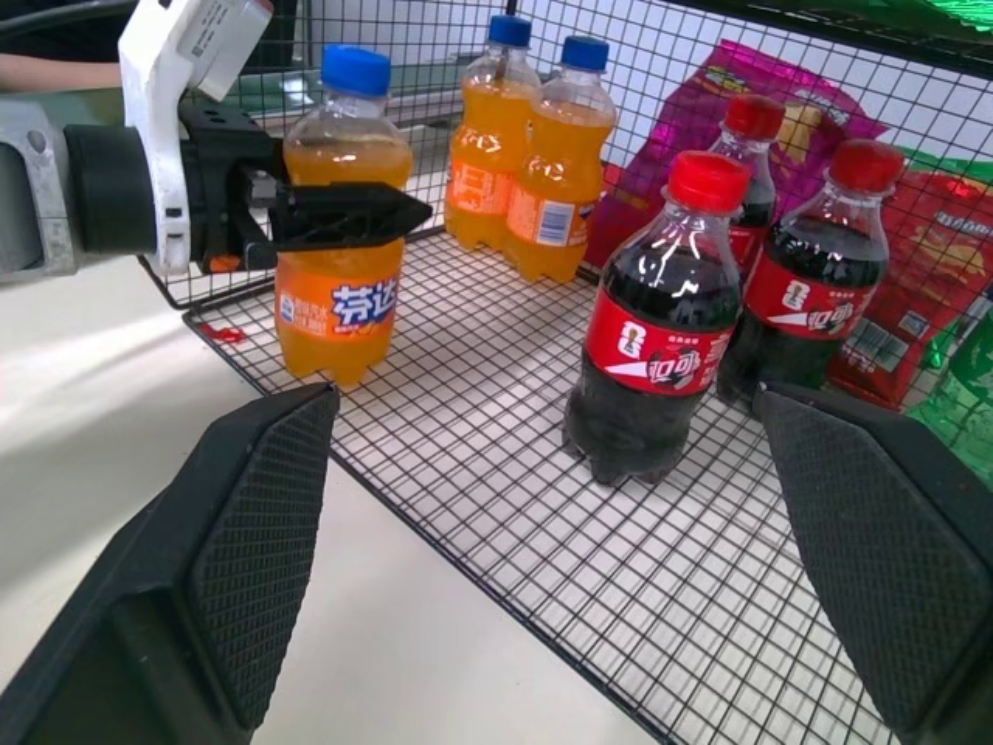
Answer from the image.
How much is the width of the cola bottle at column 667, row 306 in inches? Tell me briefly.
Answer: I'd estimate 2.2 inches.
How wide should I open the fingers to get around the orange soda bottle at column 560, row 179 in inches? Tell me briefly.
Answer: It measures about 2.0 inches.
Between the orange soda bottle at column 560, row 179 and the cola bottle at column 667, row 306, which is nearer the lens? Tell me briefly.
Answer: Closer: the cola bottle
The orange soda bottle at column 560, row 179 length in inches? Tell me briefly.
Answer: I'd say 6.2 inches.
